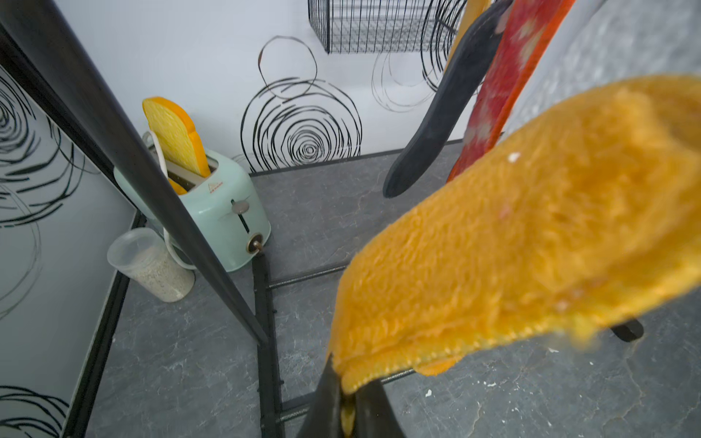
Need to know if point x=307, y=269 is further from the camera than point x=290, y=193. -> Nope.
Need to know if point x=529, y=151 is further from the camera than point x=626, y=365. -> Nope.
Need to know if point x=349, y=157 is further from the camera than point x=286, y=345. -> Yep.
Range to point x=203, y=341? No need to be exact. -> 40 cm.
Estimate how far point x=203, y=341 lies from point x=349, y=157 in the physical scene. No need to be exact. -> 53 cm.
